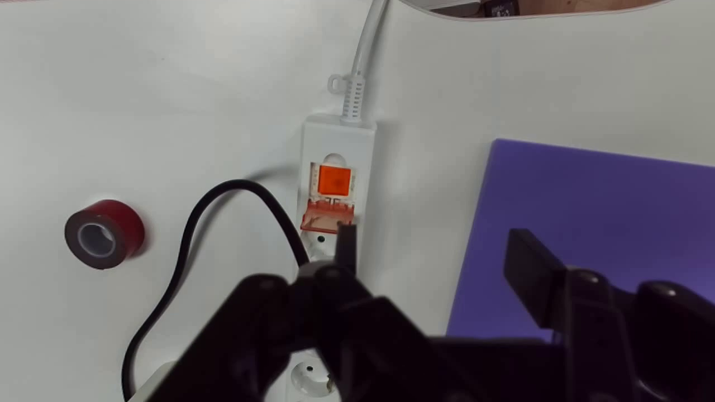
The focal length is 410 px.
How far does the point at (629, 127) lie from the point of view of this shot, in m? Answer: 0.287 meters
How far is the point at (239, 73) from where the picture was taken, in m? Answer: 0.291 meters
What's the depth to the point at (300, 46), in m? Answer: 0.282 meters
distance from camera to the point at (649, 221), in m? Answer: 0.309 meters
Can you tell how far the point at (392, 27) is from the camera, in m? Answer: 0.275 meters
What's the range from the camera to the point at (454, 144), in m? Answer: 0.299 meters
